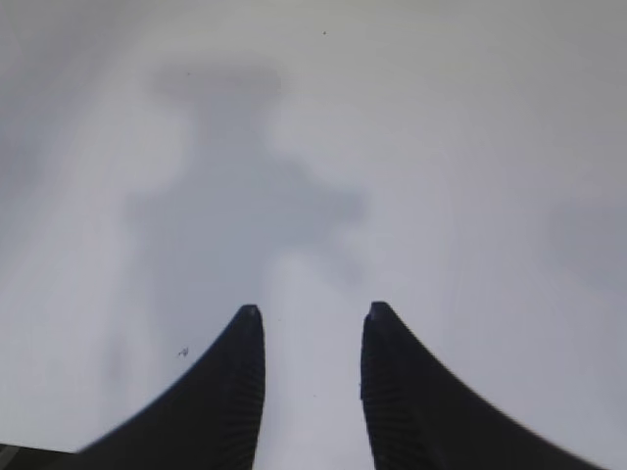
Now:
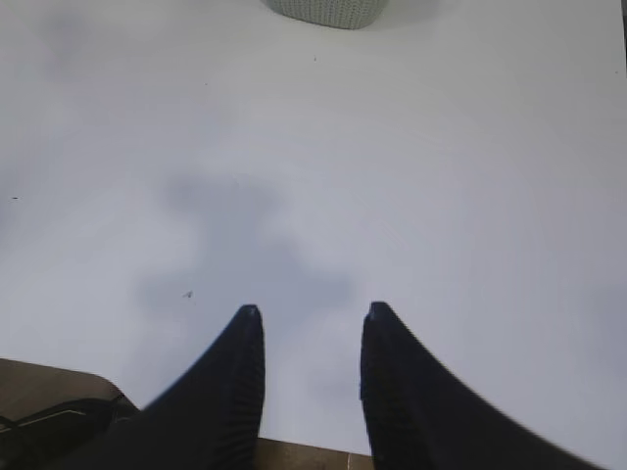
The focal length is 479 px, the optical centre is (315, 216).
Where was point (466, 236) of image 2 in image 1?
[516, 262]
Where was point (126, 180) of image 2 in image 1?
[97, 210]
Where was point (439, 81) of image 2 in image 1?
[480, 59]
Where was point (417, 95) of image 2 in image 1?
[453, 79]
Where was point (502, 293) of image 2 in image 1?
[559, 331]
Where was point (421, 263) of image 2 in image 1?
[462, 299]
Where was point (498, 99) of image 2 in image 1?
[554, 79]
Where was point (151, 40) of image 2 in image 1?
[112, 20]
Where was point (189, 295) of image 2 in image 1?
[184, 353]
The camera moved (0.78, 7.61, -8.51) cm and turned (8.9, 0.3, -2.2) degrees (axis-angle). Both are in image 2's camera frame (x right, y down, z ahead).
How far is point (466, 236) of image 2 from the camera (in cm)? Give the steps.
In image 1: (516, 262)
Lens distortion: small
Corrected for the turn = (516, 262) rotated by (-8.9, -0.3, 2.2) degrees = (515, 347)
Shift in y = 347 - 236 = 111 px
Pixels from centre = 347 - 216 = 131 px
Depth = (focal length * move down - pixels from centre * move ahead) / shift = (479 * 7.61 - 131 * (-8.51)) / 111 = (3645.19 - (-1114.81)) / 111 = 4760 / 111 = 42.9 cm
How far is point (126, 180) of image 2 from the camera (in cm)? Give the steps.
In image 1: (97, 210)
Lens distortion: small
Corrected for the turn = (97, 210) rotated by (-8.9, -0.3, 2.2) degrees = (91, 276)
Shift in y = 276 - 180 = 96 px
Pixels from centre = 276 - 216 = 60 px
Depth = (focal length * move down - pixels from centre * move ahead) / shift = (479 * 7.61 - 60 * (-8.51)) / 96 = (3645.19 - (-510.6)) / 96 = 4155.79 / 96 = 43.3 cm
